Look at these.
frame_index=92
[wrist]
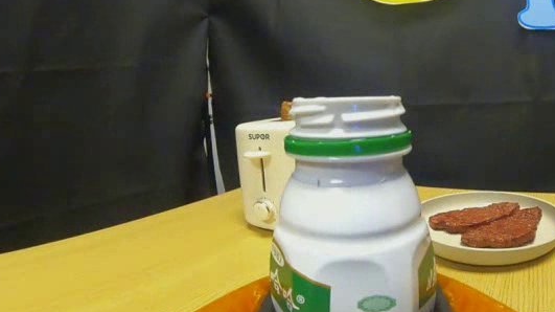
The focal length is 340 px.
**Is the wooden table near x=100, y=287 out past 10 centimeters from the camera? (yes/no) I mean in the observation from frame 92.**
Yes

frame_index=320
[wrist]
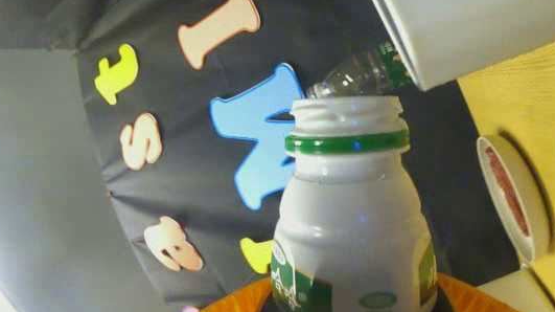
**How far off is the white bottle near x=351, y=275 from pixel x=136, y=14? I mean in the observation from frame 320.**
117.7 centimeters

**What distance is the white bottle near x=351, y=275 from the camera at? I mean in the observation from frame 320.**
9.0 centimeters

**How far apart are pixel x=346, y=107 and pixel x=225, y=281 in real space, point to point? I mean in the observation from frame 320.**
115.9 centimeters

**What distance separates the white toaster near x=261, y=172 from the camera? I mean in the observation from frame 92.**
39.9 centimeters

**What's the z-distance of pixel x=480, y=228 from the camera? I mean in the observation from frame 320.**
71.1 centimeters

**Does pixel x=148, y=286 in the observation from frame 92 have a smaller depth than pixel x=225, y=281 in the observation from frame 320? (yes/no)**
Yes

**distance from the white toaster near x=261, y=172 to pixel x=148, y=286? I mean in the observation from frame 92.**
19.5 centimeters

